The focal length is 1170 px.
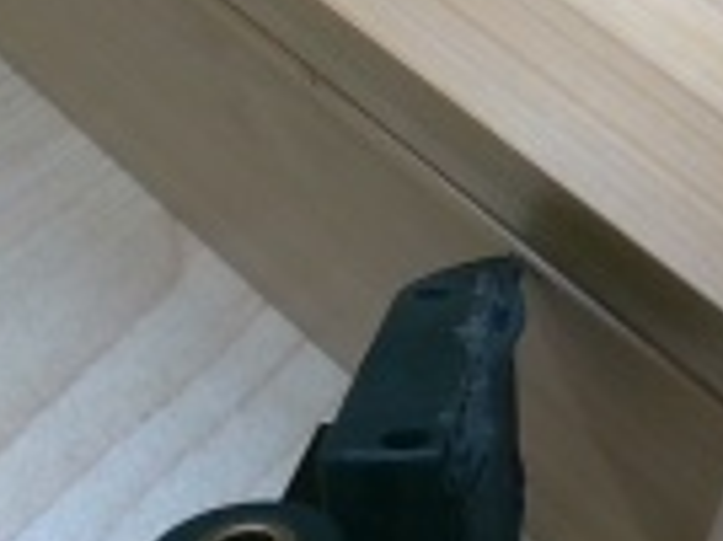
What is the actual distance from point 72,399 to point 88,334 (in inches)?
0.42

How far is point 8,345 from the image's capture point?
0.622 ft

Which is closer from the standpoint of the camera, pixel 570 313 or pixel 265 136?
pixel 570 313

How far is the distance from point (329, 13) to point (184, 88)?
52 mm

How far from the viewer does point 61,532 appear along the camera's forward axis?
0.172 m

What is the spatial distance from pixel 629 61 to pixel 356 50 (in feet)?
0.073

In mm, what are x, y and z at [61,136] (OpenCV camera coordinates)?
(-47, -21, 210)

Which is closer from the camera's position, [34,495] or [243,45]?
[243,45]

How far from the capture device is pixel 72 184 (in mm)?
204

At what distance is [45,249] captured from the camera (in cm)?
19.9

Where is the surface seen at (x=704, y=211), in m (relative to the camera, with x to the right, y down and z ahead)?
(0.025, -0.004, 0.083)

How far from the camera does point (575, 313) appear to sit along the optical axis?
0.315 ft

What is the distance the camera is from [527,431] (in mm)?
127

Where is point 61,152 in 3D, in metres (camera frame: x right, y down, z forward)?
(-0.047, -0.018, 0.208)

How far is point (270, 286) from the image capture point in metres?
0.180

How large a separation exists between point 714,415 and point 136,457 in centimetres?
10.7

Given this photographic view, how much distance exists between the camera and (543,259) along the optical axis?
9.5cm

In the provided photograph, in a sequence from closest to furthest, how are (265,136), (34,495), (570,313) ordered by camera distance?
(570,313)
(265,136)
(34,495)

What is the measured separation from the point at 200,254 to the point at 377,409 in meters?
0.117

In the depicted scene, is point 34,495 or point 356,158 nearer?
point 356,158

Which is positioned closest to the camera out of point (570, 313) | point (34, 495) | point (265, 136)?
point (570, 313)

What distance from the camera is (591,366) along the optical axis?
0.329 feet

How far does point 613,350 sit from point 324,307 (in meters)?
0.075
